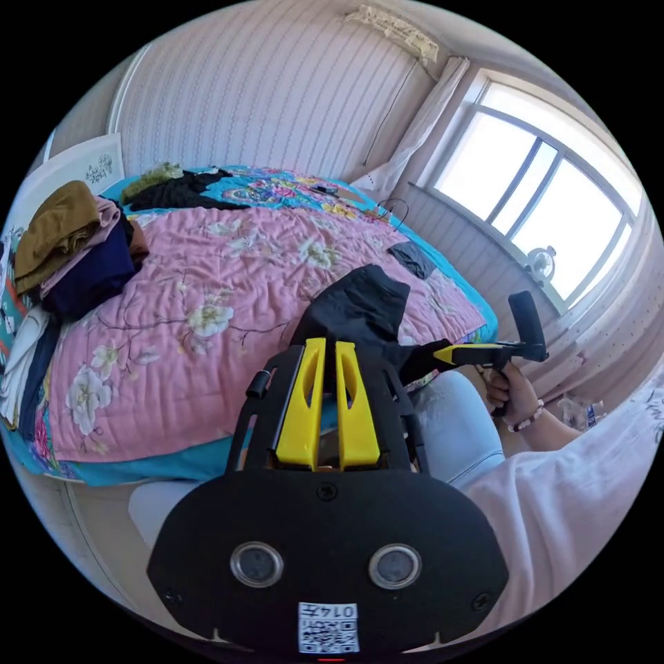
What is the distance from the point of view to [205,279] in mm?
370

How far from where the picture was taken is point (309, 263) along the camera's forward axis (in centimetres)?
54.5

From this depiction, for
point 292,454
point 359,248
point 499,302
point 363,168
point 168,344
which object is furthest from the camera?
point 363,168

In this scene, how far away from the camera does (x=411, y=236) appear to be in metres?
1.107

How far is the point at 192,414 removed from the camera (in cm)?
23.4

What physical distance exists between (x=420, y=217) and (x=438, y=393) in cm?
185.2

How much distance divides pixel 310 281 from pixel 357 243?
361 millimetres

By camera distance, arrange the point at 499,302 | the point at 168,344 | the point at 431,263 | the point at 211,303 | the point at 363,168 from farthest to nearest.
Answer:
the point at 363,168
the point at 499,302
the point at 431,263
the point at 211,303
the point at 168,344

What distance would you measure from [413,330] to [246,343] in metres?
0.421

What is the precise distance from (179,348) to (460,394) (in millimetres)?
606

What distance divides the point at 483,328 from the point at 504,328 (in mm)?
830

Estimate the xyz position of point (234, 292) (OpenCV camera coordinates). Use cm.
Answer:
(-21.3, -9.9, 37.9)

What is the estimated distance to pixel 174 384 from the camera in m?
0.238

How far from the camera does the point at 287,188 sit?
963 millimetres

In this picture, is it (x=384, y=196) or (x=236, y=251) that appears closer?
(x=236, y=251)

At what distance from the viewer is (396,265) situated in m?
0.724

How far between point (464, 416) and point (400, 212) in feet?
6.887

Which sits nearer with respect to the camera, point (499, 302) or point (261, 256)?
point (261, 256)

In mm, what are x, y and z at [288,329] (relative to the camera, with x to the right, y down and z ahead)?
(-88, -18, 372)

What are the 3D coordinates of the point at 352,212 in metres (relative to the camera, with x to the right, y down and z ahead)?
(0.112, -0.750, 1.018)

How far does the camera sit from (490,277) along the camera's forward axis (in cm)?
122.2

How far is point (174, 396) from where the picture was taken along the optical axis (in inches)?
9.08
